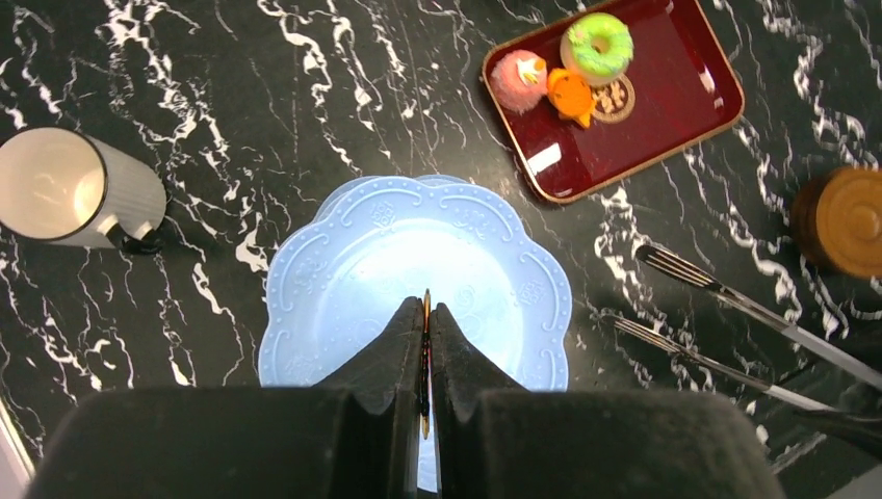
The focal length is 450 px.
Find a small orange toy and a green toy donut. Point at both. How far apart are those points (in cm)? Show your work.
Small orange toy: pixel (571, 98), depth ≈ 43.5 cm
Green toy donut: pixel (595, 44), depth ≈ 43.8 cm
Difference across the image ≈ 6.0 cm
Depth difference = 43.8 - 43.5 = 0.3 cm
Straight-line distance = √(difference across the image² + depth difference²) = √(6.0² + 0.3²) = 6.0 cm
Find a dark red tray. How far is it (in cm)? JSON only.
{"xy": [574, 158], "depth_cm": 45.4}
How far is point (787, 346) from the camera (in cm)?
46.0
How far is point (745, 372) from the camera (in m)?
0.455
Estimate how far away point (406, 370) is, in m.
0.089
